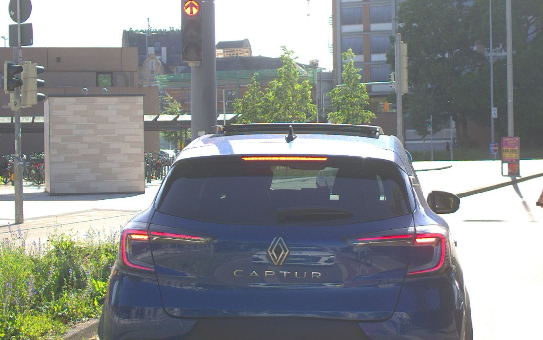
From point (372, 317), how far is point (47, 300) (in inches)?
190

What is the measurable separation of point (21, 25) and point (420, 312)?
18840mm

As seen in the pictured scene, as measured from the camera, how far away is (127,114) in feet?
107

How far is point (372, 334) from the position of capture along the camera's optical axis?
491 cm

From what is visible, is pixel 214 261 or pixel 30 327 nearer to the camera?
pixel 214 261

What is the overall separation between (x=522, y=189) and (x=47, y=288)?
2337 cm

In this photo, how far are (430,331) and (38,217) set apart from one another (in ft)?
63.6

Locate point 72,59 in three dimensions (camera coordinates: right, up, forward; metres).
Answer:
(-12.27, 6.76, 69.47)

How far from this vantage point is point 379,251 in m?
4.96

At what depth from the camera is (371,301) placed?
494cm

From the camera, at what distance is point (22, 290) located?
941 centimetres

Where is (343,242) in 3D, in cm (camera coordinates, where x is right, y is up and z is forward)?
(32, -32, 497)

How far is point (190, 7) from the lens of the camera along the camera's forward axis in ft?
46.2

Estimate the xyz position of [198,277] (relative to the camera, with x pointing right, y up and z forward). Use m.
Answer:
(-0.32, -0.47, 5.00)

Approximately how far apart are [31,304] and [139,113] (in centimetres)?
2502

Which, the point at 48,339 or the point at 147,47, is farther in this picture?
the point at 147,47

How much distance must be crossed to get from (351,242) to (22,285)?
442cm

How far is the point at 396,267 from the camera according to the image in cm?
496

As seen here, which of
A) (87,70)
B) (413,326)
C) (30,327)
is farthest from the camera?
(87,70)

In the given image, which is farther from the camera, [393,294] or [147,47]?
[147,47]

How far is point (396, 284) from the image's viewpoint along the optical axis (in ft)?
16.3

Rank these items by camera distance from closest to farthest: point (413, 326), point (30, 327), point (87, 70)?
1. point (413, 326)
2. point (30, 327)
3. point (87, 70)

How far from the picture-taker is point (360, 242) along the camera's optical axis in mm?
4967
